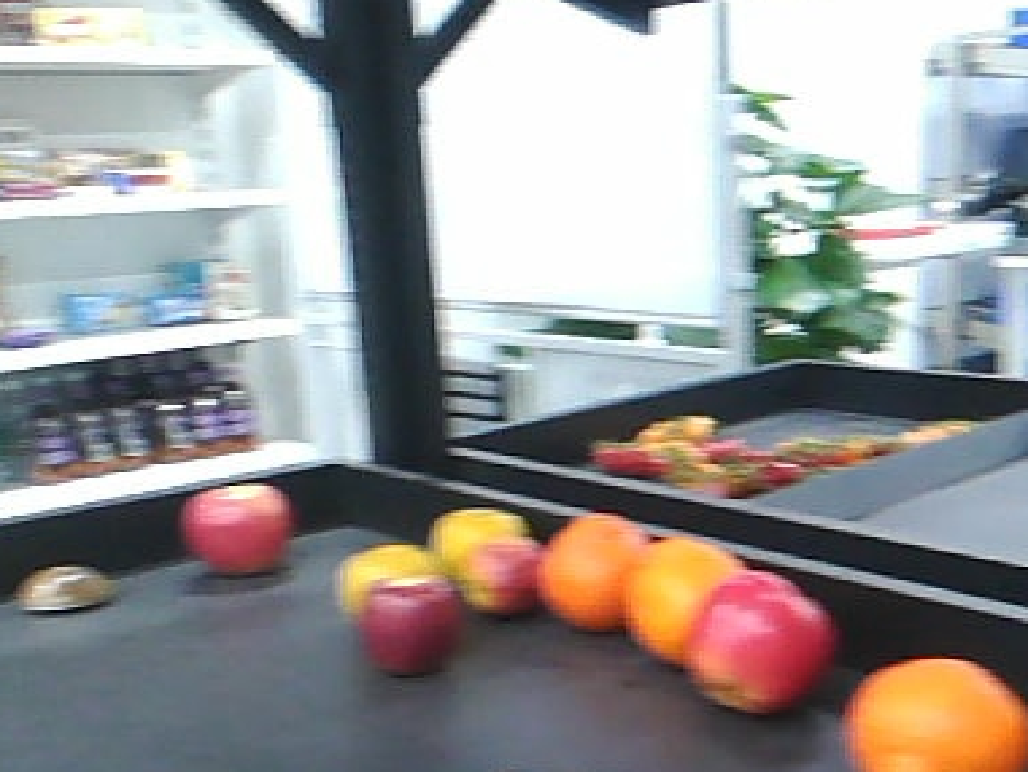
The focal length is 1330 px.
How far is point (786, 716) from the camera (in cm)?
91.1
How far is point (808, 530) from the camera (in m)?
1.13
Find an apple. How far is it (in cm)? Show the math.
Pixel: (764, 641)
Edges: (706, 696), (806, 597)
Size in the image = sqrt((806 - 706)^2 + (696 - 597)^2) = 141 px
Real size: about 9.5 cm
Distance = focal length * real size / size in the image = 1330 * 9.5 / 141 = 89.6 cm
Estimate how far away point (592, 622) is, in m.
1.07
